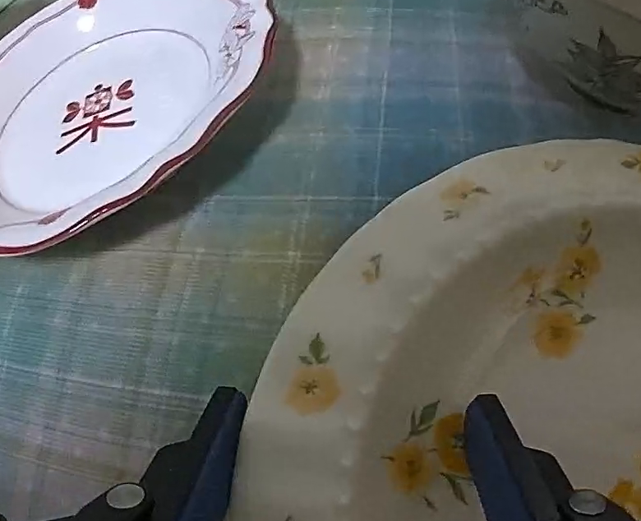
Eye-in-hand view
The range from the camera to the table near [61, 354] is 16cm.
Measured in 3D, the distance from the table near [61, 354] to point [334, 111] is 14cm.
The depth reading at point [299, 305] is 12cm.
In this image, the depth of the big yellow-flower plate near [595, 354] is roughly 13cm.
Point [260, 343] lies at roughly 15cm from the camera.
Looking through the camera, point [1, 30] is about 29cm away.
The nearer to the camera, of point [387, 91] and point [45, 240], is point [45, 240].
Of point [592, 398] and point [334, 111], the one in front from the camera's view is point [592, 398].
